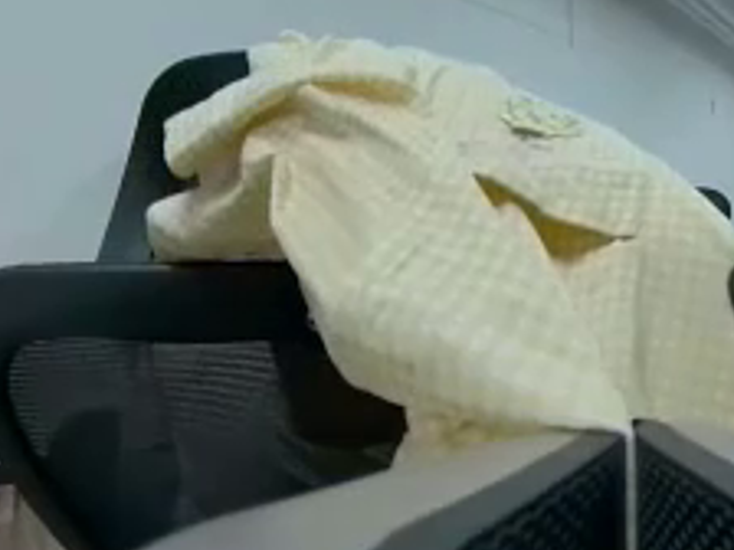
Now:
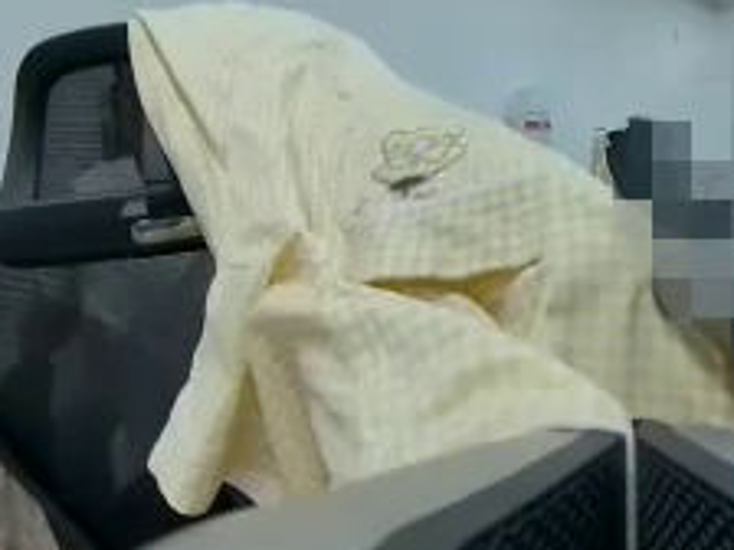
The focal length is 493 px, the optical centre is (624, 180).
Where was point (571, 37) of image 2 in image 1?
[617, 105]
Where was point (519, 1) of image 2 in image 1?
[570, 67]
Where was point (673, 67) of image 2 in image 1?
[710, 136]
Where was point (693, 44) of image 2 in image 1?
[729, 115]
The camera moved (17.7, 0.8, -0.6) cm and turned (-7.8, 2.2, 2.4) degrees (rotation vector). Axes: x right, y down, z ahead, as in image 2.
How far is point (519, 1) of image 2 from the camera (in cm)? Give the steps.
Match in image 1: (570, 67)
Lens distortion: too large to triangulate
Estimated depth ~ 332.5 cm
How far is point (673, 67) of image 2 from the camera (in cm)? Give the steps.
Match in image 1: (710, 136)
Lens distortion: small
Corrected for the turn = (710, 136) rotated by (7.8, -2.2, -2.4) degrees = (689, 64)
Disparity in x = 689 - 673 = 16 px
Pixels from centre = 689 - 624 = 65 px
Depth = (focal length * move right - pixels from centre * move ahead) / disparity = (493 * 17.7 - 65 * (-0.6)) / 16 = (8726.1 - (-39)) / 16 = 8765.1 / 16 = 547.8 cm
